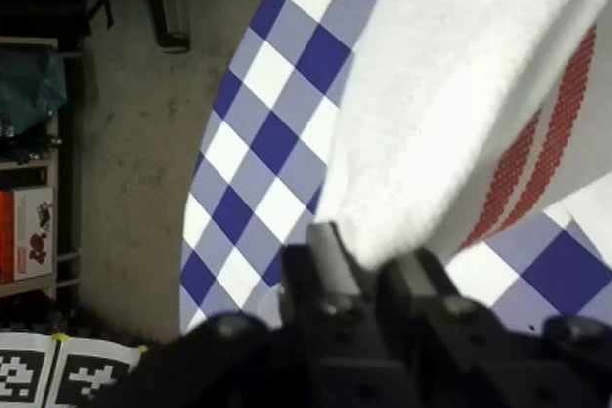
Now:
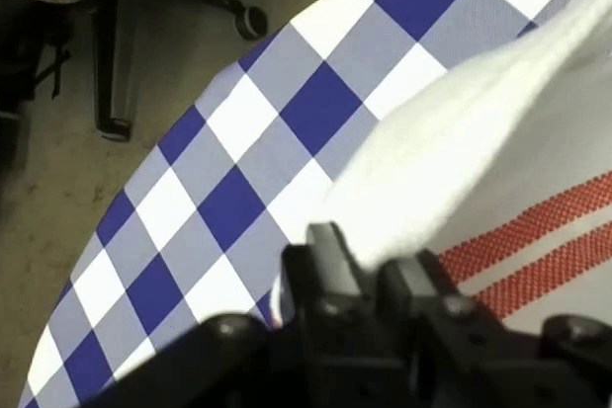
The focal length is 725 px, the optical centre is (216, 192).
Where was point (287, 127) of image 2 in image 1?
out of view
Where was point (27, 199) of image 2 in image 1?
[107, 128]
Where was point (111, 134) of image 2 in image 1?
[171, 48]
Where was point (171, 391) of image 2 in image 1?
on the gripper
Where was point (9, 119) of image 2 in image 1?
[73, 57]
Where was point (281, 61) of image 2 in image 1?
out of view
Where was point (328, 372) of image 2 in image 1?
on the gripper
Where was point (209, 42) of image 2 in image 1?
out of view
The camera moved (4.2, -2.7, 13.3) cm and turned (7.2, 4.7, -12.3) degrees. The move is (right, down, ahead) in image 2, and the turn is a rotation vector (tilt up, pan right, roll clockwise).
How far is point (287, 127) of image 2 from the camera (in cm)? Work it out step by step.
Same point in image 1: out of view, so can't triangulate
Depth ≈ 45.4 cm
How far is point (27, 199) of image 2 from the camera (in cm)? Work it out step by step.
Same point in image 1: (107, 128)
Lens distortion: small
Corrected for the turn = (107, 128) rotated by (-7.2, -4.7, 12.3) degrees = (53, 190)
Shift in x = 53 - 27 = 26 px
Pixels from centre = 53 - 216 = -163 px
Depth = (focal length · move right - pixels from centre · move ahead) / shift = (725 · 4.2 - (-163) · 13.3) / 26 = (3045 - (-2167.9)) / 26 = 5212.9 / 26 = 200.5 cm
